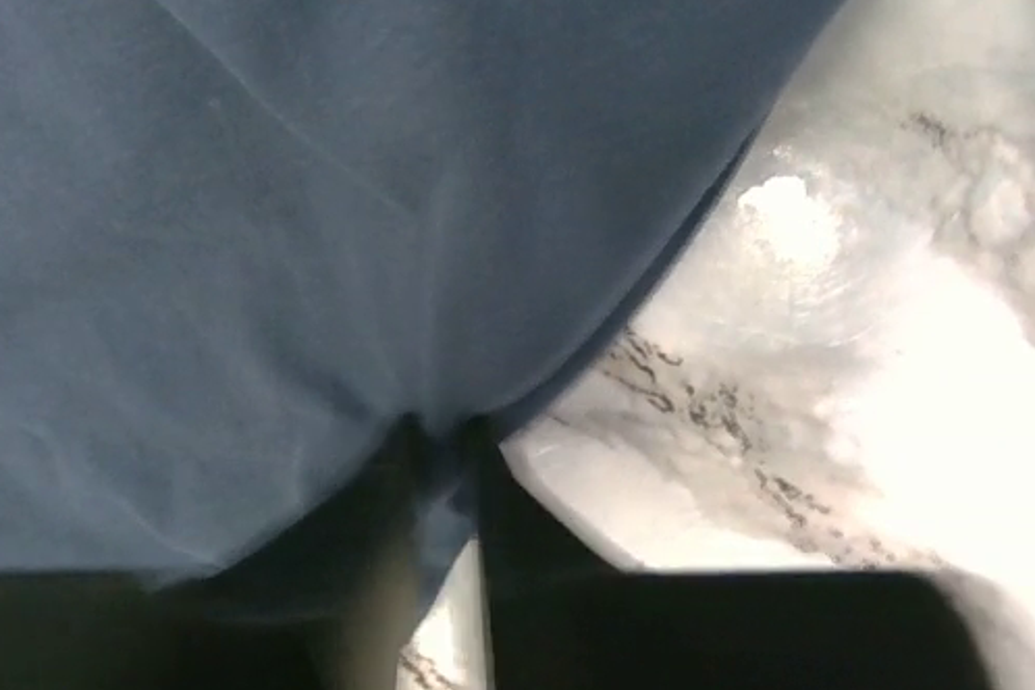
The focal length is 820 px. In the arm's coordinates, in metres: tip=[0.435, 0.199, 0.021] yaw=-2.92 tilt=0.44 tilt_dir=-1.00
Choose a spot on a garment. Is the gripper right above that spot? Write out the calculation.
Garment: at (235, 144)
Spot straight below the gripper: (444, 424)
Error right in the image ≈ -0.032 m
Error up in the image ≈ 0.051 m
Image right, in the arm's axes = (cos(yaw), sin(yaw)) = (cos(-2.92), sin(-2.92)) = (-0.976, -0.220)
Image up, in the arm's axes = (-sin(yaw), cos(yaw)) = (0.220, -0.976)
Move = error right × image right + error up × image up = -0.032 × (-0.976, -0.220) + 0.051 × (0.220, -0.976) = (0.042, -0.043) m
New position = tip + move = (0.435, 0.199) + (0.042, -0.043) = (0.477, 0.156) m
Distance to move = √(0.042² + (-0.043)²) = 0.060 m
Lined up (within 0.02 m)? 0.060 ≥ 0.02, so no
